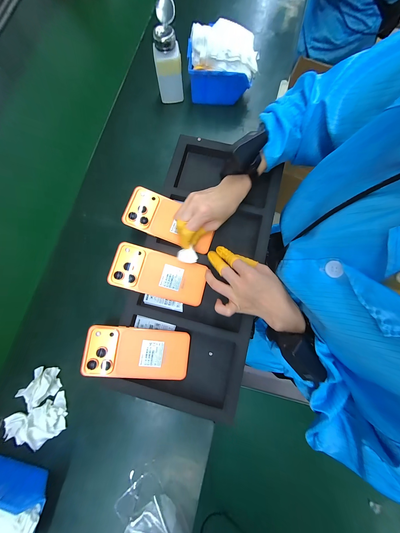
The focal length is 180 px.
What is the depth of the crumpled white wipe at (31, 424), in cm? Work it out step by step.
Edges: (3, 438), (66, 407)
Actual size parallel to the image plane ≈ 11.5 cm
Size in the image = √((66 - 3)² + (438 - 407)²) = 70 px
Depth = focal length × actual size / size in the image = 180 × 11.5 / 70 = 29.6 cm
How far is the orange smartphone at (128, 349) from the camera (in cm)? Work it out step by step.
Edges: (83, 350), (188, 357)
Actual size parallel to the image plane ≈ 17.2 cm
Size in the image = √((188 - 83)² + (357 - 350)²) = 105 px
Depth = focal length × actual size / size in the image = 180 × 17.2 / 105 = 29.5 cm
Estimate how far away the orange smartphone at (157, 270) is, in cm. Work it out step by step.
Edges: (112, 261), (205, 287)
Actual size parallel to the image plane ≈ 16.8 cm
Size in the image = √((205 - 112)² + (287 - 261)²) = 97 px
Depth = focal length × actual size / size in the image = 180 × 16.8 / 97 = 31.2 cm
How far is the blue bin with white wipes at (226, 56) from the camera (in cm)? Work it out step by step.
Edges: (222, 18), (222, 105)
Actual size parallel to the image plane ≈ 18.7 cm
Size in the image = 105 - 18 = 87 px
Depth = focal length × actual size / size in the image = 180 × 18.7 / 87 = 38.7 cm
